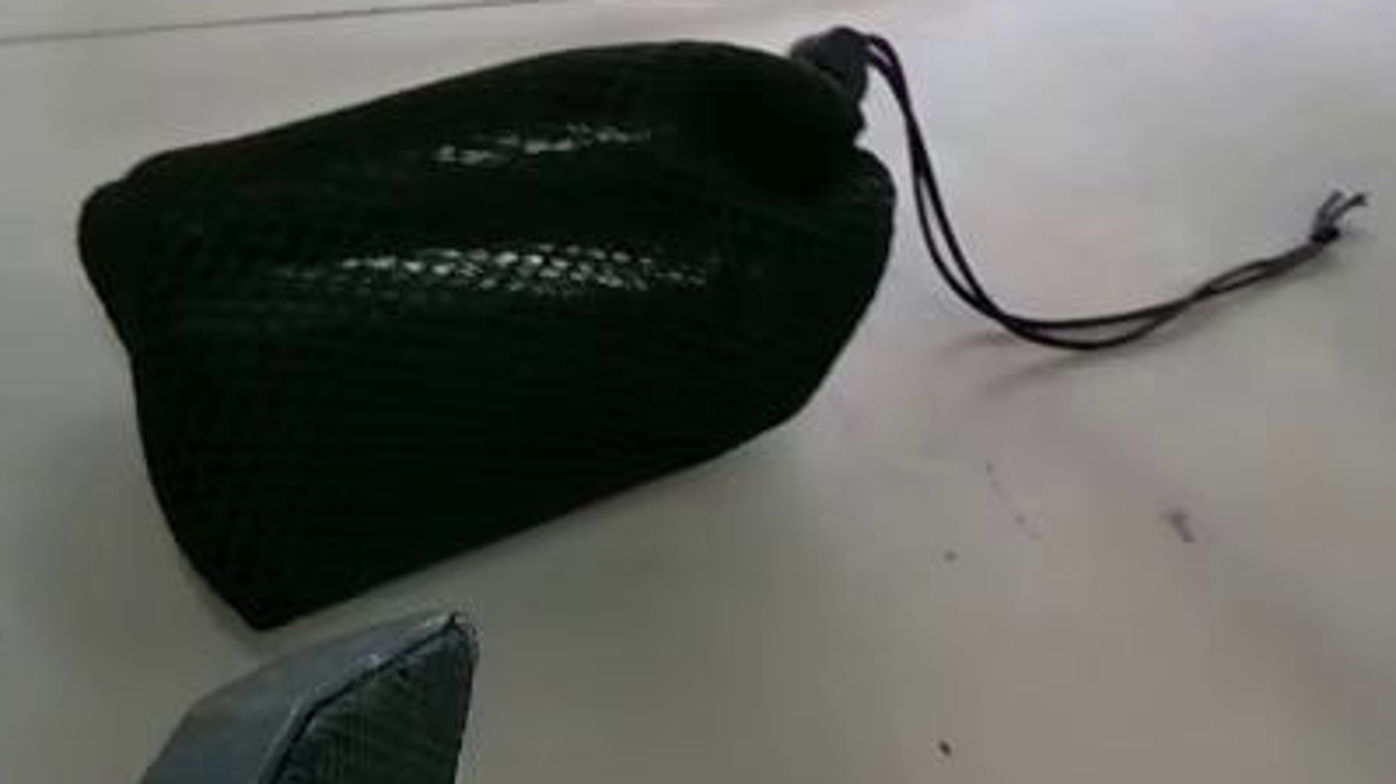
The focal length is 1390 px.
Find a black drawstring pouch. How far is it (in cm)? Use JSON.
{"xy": [435, 316], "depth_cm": 19.6}
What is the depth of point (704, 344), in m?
0.217
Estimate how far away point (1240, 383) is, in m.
0.297
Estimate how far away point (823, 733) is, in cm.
20.4
